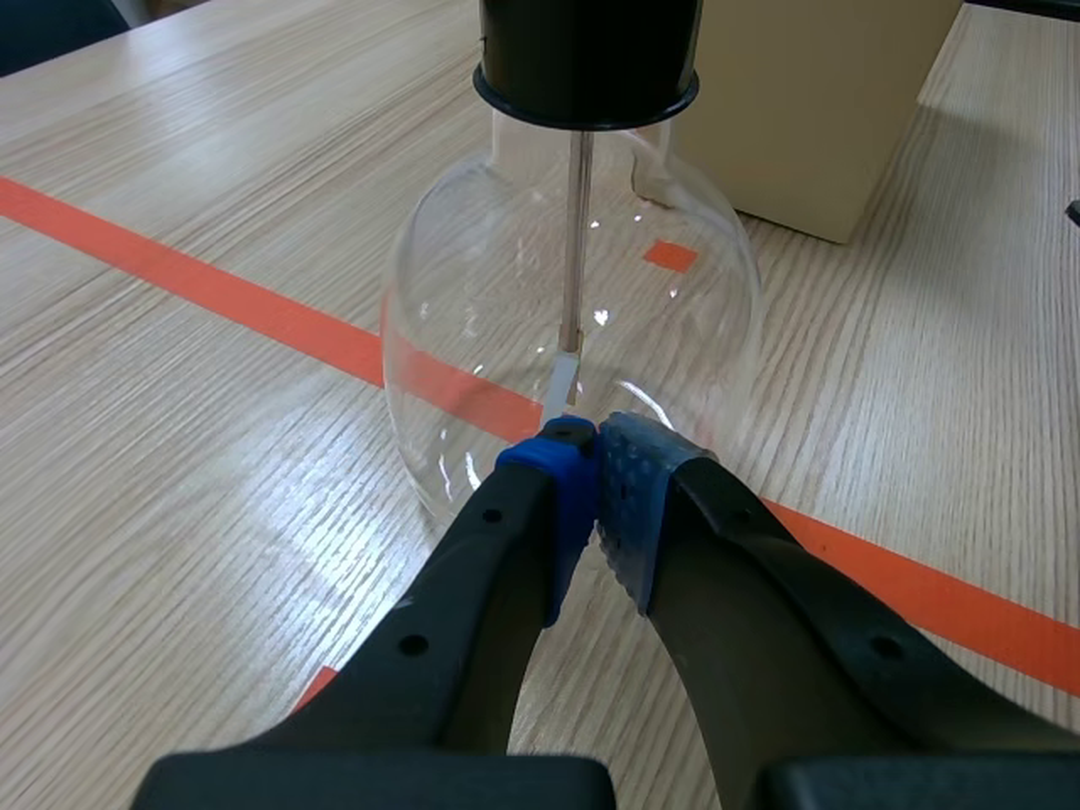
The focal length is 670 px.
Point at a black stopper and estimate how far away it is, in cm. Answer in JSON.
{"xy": [567, 63], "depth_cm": 10.2}
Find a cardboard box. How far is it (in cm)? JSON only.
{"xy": [800, 113], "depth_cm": 25.8}
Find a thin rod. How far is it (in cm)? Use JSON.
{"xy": [579, 139], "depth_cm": 11.0}
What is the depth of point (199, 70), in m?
0.385
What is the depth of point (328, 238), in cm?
27.8
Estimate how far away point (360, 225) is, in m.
0.285
